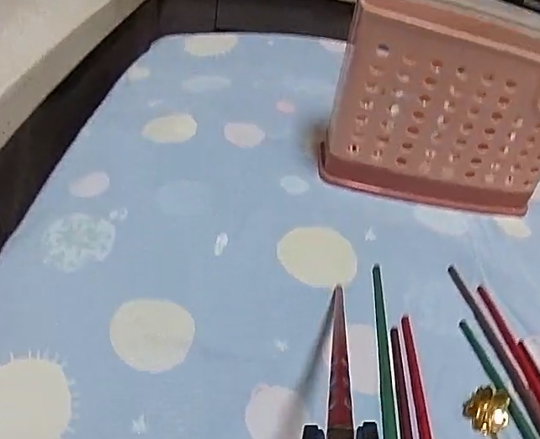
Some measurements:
Query: hey which is further back, the surface at column 498, row 115 or the gold flower spoon at column 487, row 410
Reply in plain English.
Result: The surface at column 498, row 115 is further away.
Query: How far away from the viewer does the surface at column 515, row 434 sit? Roughly is fine. Reply in plain English.
Result: The surface at column 515, row 434 sits about 25 cm away.
Query: Of the surface at column 117, row 127 and the pink perforated holder at column 447, row 121, which one is farther from the camera? Reply in plain English.
Result: It would be the surface at column 117, row 127.
Query: Report the depth difference of the surface at column 410, row 269 with respect to the surface at column 402, row 389. Roughly is fine. Reply in plain English.
Result: Around 7 cm deeper.
Query: What depth would a depth sensor at the camera report for the surface at column 465, row 97? Roughly is fine. Reply in plain English.
Result: Its depth is about 34 cm.
Query: How far from the camera would you say the surface at column 230, row 307 is? Roughly is fine. Reply in plain English.
Result: Around 30 cm.
Query: Let me check the distance from the pink perforated holder at column 447, row 121 to the gold flower spoon at column 487, row 410. Roughly is fine. Reply in plain English.
Result: Just about 21 cm.
Query: How far is the surface at column 410, row 269 located from the surface at column 117, row 127? Roughly is fine. Reply in plain English.
Result: 27 cm
